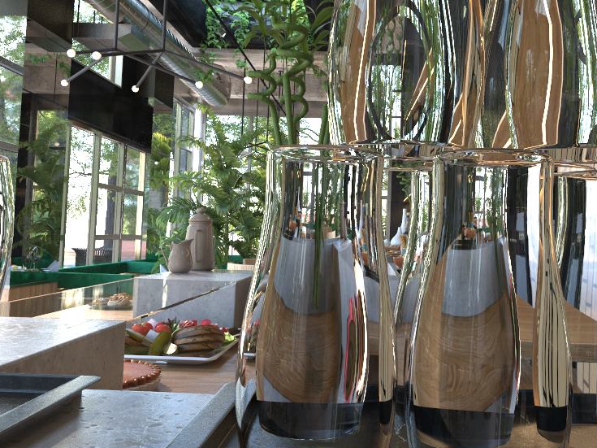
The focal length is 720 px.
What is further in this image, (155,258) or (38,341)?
(155,258)

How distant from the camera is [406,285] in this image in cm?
55

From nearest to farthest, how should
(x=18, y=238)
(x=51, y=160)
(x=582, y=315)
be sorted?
(x=582, y=315), (x=18, y=238), (x=51, y=160)

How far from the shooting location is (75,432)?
564 mm

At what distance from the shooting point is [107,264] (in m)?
9.98

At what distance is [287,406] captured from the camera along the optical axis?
1.41 ft

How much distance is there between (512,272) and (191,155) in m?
14.6

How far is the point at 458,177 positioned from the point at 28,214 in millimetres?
7224

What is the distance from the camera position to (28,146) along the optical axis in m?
7.07

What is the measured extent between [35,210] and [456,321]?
24.1 feet

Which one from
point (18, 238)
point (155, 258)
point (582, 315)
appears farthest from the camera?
point (155, 258)

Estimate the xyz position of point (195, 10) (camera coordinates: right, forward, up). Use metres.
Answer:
(-1.35, 9.49, 2.80)

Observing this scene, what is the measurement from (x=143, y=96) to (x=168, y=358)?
9720mm

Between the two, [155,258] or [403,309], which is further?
[155,258]

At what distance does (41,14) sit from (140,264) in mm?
4427

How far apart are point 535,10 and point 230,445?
0.36m

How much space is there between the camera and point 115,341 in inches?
46.4

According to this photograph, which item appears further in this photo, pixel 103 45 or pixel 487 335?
pixel 103 45

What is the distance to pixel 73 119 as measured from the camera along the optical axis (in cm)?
896

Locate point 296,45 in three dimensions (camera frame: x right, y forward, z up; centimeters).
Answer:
(-1, 253, 63)

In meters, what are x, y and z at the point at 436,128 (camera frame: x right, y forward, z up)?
(0.08, 0.43, 0.06)

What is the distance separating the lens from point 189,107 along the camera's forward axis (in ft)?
47.4

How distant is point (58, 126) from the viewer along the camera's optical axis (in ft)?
25.2
